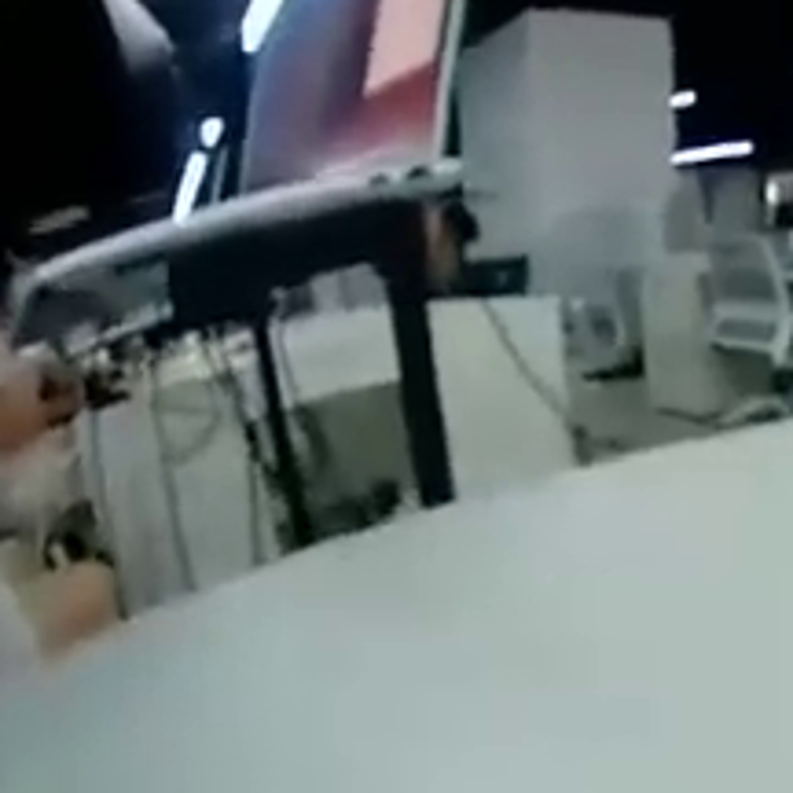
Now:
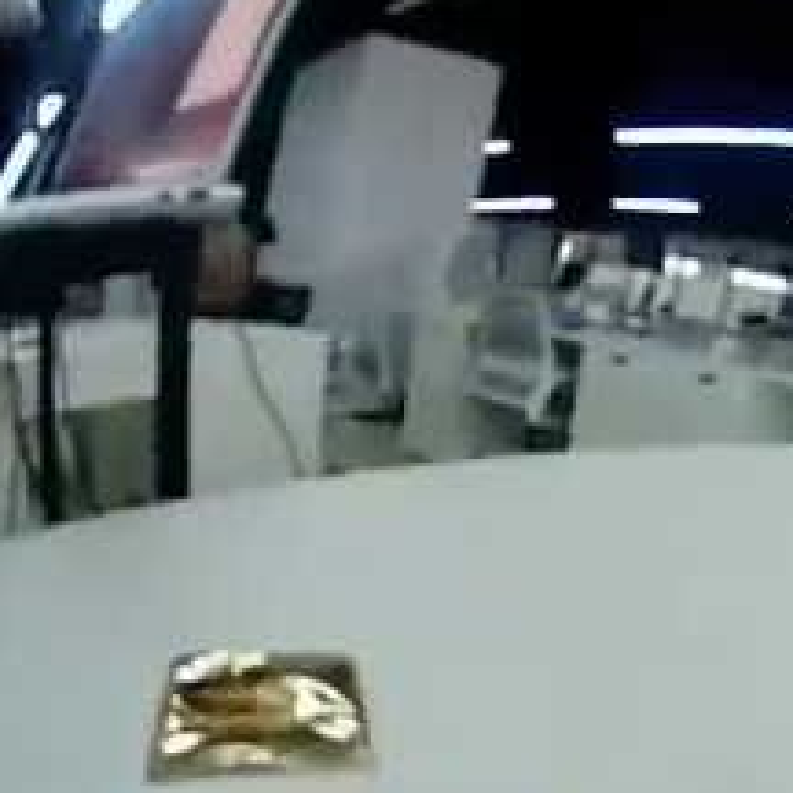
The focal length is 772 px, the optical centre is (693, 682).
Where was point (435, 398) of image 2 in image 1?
[674, 350]
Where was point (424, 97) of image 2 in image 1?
[595, 61]
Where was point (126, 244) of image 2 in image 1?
[336, 236]
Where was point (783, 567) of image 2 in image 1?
out of view
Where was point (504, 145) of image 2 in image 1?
[690, 96]
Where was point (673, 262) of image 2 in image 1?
out of view
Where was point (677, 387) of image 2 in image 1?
out of view
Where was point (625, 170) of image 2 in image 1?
out of view
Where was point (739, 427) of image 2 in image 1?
out of view
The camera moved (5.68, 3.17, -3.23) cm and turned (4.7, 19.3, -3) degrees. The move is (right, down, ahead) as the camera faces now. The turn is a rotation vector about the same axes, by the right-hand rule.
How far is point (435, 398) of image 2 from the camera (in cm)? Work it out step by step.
In image 1: (674, 350)
Lens distortion: too large to triangulate
Depth by eye ≈ 329.1 cm
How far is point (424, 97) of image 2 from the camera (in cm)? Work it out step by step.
In image 1: (595, 61)
Lens distortion: too large to triangulate
Depth by eye ≈ 336.8 cm
